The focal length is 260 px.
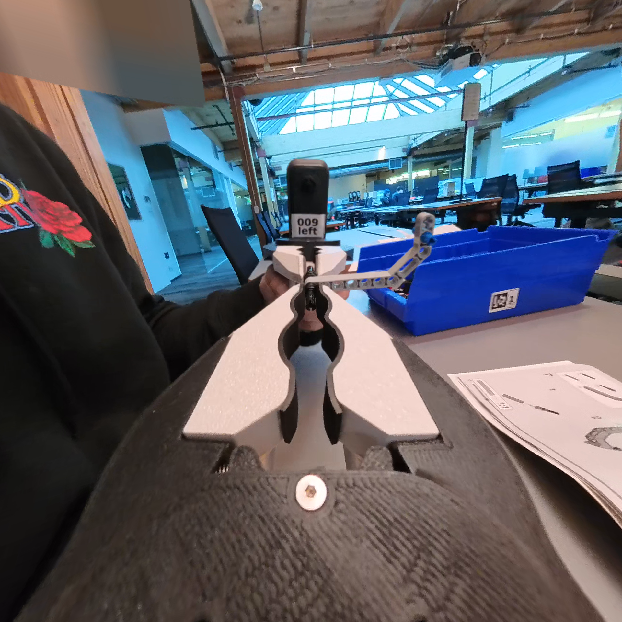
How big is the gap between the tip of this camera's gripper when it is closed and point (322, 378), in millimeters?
176

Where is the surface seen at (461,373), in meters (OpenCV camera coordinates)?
(0.160, 0.066, 0.279)

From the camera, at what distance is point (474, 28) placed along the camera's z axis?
414.5cm

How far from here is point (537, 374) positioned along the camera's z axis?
0.258 m

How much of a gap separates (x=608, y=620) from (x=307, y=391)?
0.221m

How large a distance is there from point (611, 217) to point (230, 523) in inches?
94.96

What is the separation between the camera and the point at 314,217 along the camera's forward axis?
0.300m

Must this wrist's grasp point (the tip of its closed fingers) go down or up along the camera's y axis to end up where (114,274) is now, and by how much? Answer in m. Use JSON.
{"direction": "up", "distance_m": 0.023}

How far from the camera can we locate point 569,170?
3.258 meters

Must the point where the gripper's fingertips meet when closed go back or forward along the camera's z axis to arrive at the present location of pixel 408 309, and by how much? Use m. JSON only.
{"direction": "forward", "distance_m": 0.187}

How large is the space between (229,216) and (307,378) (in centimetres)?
130.1

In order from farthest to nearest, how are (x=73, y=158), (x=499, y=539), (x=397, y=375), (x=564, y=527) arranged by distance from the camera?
(x=73, y=158)
(x=564, y=527)
(x=397, y=375)
(x=499, y=539)

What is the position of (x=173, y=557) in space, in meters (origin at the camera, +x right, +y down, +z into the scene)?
(-0.022, 0.040, 0.042)

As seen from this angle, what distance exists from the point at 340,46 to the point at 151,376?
5801 millimetres

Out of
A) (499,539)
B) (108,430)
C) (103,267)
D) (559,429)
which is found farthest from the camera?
(103,267)

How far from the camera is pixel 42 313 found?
7.59 inches

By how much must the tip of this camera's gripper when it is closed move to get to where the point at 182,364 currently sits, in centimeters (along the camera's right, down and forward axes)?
(-16.7, 8.4, 18.8)

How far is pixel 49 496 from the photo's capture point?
15.5cm

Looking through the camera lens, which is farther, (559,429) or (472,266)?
(472,266)

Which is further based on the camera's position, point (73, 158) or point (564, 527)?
point (73, 158)

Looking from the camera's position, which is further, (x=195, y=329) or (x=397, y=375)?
(x=195, y=329)

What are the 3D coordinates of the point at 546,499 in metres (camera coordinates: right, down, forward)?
(0.142, 0.114, 0.158)

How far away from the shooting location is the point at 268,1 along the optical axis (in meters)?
3.278

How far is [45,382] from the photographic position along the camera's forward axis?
18.4 cm

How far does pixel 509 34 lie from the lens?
13.918 ft

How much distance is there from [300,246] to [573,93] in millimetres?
7992

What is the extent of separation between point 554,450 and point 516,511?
17.1cm
